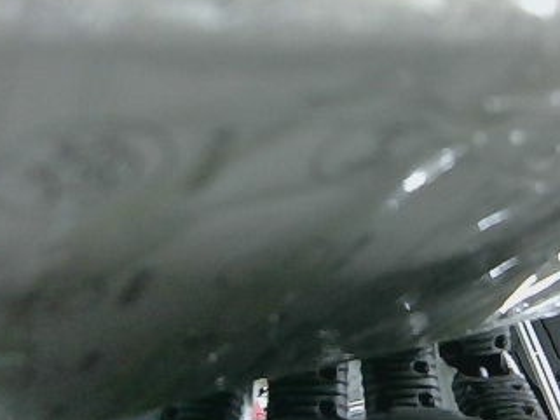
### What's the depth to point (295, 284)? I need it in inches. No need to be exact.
Point (295, 284) sits 4 inches from the camera.

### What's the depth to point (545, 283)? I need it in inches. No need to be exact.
Point (545, 283) sits 5 inches from the camera.

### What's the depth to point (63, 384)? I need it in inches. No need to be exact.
Point (63, 384) sits 4 inches from the camera.

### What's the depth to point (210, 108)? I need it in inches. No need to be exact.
Point (210, 108) sits 2 inches from the camera.

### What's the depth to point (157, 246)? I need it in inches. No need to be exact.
Point (157, 246) sits 3 inches from the camera.

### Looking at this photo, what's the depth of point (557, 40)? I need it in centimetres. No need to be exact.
The range from the camera to point (557, 40) is 6 centimetres.

